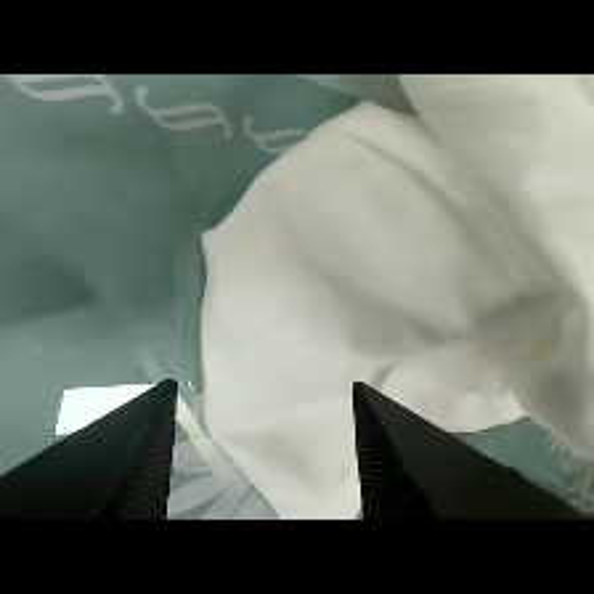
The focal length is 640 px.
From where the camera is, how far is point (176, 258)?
0.189 metres

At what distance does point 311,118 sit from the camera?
0.201 metres

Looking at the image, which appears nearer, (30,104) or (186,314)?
(30,104)

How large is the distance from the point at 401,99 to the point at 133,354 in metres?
0.126

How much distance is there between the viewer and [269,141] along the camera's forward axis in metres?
0.194

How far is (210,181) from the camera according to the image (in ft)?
0.611

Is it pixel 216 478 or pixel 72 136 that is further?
pixel 216 478

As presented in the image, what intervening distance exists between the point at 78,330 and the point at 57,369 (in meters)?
0.013

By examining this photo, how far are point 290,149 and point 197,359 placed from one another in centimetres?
7.4

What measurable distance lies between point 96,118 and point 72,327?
5.7 centimetres

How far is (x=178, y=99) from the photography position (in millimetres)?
169

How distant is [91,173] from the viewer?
16.2cm

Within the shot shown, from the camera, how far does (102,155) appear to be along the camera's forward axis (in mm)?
162

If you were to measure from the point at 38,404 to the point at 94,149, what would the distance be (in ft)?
0.238

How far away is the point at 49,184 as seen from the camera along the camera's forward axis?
0.511 feet

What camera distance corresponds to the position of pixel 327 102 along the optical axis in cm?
20.2

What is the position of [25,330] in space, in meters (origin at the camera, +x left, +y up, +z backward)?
(0.066, -0.006, -0.167)

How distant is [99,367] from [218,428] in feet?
0.178

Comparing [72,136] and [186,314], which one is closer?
[72,136]

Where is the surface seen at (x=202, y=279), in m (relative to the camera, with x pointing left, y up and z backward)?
(0.023, 0.009, -0.199)

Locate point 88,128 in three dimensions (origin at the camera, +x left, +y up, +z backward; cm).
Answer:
(4.6, 4.4, -15.7)
